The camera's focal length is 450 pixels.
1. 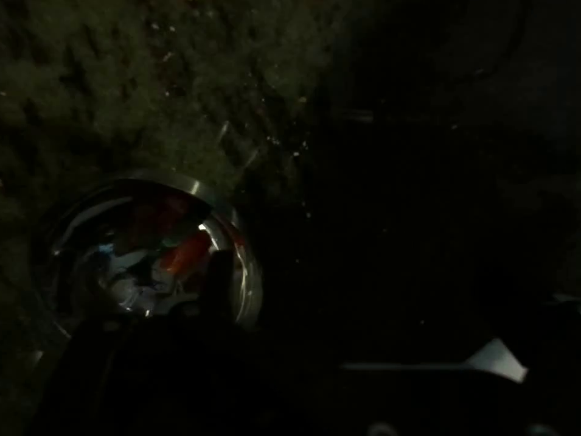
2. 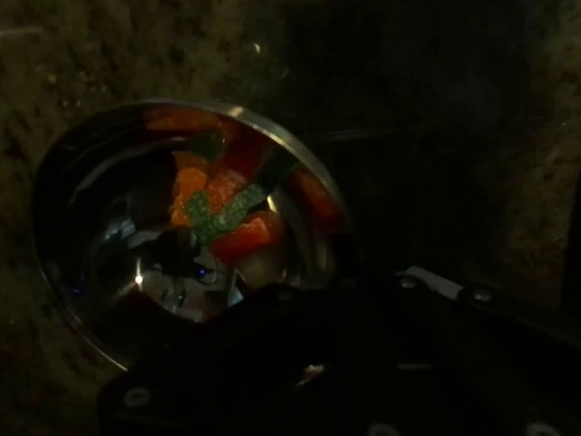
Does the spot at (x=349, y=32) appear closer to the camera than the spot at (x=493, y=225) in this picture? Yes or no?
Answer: yes
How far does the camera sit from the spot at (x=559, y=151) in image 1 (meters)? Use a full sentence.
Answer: The spot at (x=559, y=151) in image 1 sits 0.253 metres from the camera.
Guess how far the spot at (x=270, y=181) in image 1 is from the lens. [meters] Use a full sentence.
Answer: From where the picture was taken, the spot at (x=270, y=181) in image 1 is about 0.264 metres away.
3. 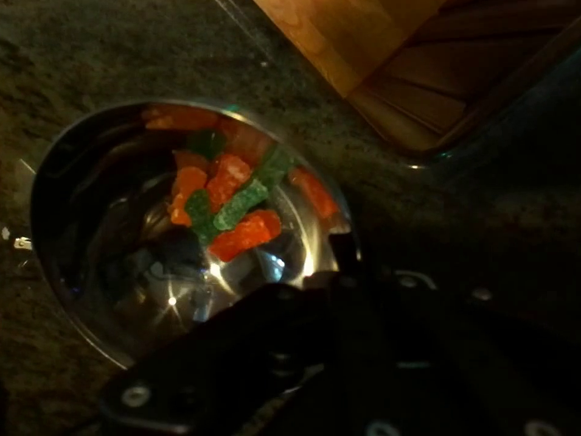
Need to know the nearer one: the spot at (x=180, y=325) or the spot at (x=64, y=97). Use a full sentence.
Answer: Between the spot at (x=180, y=325) and the spot at (x=64, y=97), the lens is nearest to the spot at (x=180, y=325).
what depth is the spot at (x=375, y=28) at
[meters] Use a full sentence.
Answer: The spot at (x=375, y=28) sits 1.128 metres from the camera.
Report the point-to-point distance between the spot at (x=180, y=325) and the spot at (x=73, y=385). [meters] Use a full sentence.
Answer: The actual distance between the spot at (x=180, y=325) and the spot at (x=73, y=385) is close to 0.269 metres.
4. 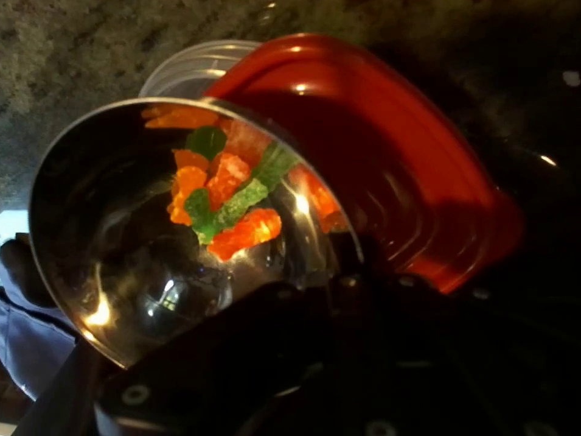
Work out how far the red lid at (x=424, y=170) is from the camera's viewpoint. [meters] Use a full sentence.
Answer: The range from the camera to the red lid at (x=424, y=170) is 0.195 metres.
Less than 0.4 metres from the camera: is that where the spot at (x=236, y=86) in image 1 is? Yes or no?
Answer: yes
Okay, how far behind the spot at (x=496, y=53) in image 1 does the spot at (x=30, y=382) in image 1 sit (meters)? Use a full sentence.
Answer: The spot at (x=30, y=382) in image 1 is more remote from the camera than the spot at (x=496, y=53) in image 1 by 0.113 metres.
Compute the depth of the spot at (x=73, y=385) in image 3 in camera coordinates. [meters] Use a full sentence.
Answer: The depth of the spot at (x=73, y=385) in image 3 is 0.424 metres.
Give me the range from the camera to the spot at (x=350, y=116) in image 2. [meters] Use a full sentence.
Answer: The spot at (x=350, y=116) in image 2 has a depth from the camera of 0.318 metres.
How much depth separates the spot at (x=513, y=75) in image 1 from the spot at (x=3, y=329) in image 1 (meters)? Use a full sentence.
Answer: The depth of the spot at (x=3, y=329) in image 1 exceeds that of the spot at (x=513, y=75) in image 1 by 0.084 metres.
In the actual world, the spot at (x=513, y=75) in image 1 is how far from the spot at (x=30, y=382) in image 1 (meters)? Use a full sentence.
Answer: A string stretched from the spot at (x=513, y=75) in image 1 to the spot at (x=30, y=382) in image 1 would measure 0.395 metres.
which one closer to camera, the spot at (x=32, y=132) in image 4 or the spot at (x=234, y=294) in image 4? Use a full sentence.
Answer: For the spot at (x=32, y=132) in image 4 versus the spot at (x=234, y=294) in image 4, closer to the camera is the spot at (x=234, y=294) in image 4.
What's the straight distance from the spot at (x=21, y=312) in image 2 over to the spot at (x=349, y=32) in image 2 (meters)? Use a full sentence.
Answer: The real-world distance between the spot at (x=21, y=312) in image 2 and the spot at (x=349, y=32) in image 2 is approximately 0.348 metres.
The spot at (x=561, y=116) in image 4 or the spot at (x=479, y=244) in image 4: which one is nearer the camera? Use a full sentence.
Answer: Comparing how far the spot at (x=561, y=116) in image 4 and the spot at (x=479, y=244) in image 4 are from the camera, the nearer is the spot at (x=479, y=244) in image 4.
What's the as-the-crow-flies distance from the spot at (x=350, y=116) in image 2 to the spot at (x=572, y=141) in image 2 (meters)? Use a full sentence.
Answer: The spot at (x=350, y=116) in image 2 and the spot at (x=572, y=141) in image 2 sit about 0.161 metres from each other.
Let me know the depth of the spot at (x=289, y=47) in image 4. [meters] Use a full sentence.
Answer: The z-distance from the camera to the spot at (x=289, y=47) in image 4 is 0.176 metres.
